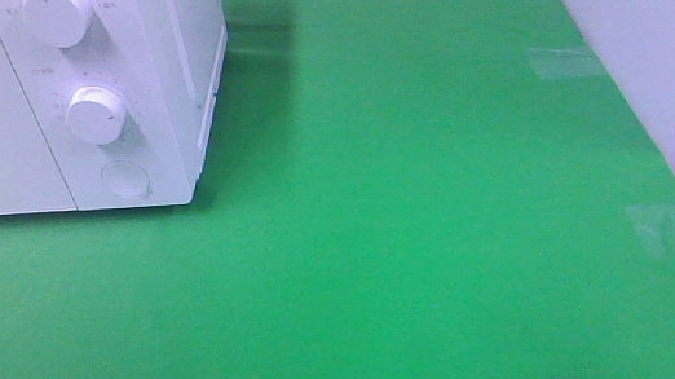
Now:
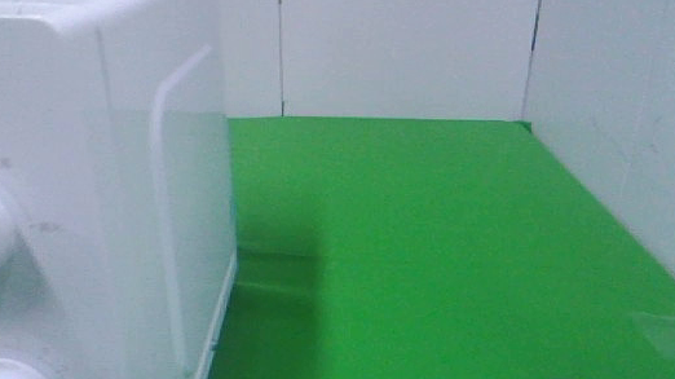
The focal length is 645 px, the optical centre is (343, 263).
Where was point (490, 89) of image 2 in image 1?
out of view
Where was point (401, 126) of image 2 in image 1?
out of view
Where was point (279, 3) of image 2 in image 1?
out of view
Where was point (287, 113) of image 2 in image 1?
out of view
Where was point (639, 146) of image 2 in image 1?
out of view
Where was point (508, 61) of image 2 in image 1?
out of view
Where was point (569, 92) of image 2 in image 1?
out of view
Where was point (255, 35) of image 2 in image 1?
out of view
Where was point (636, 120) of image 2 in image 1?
out of view
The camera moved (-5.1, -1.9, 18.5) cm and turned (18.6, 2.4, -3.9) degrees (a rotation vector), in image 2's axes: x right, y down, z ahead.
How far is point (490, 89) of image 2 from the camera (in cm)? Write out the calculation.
In image 1: out of view, so can't triangulate
Depth ≈ 84.5 cm
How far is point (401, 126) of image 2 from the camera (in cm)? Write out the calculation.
In image 1: out of view, so can't triangulate
Depth ≈ 84.7 cm
